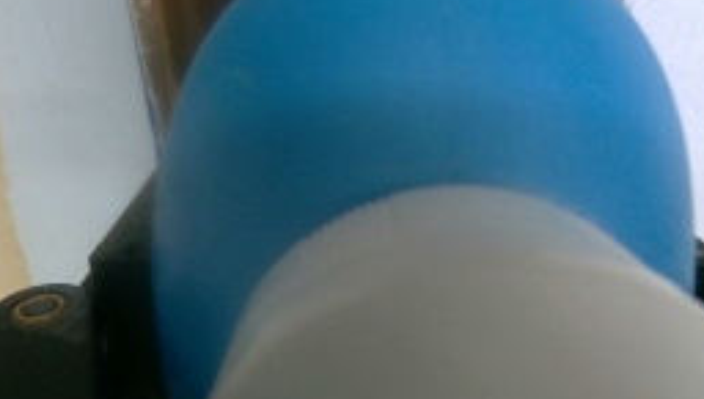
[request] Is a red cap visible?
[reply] No
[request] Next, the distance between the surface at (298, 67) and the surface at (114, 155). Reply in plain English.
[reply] That's roughly 10.0 inches.
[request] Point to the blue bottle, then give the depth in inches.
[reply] (422, 105), 2.9 inches
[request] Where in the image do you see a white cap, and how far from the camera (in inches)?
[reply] (501, 353), 2.0 inches
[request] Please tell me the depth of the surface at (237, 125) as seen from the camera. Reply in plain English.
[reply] Maybe 3.1 inches.
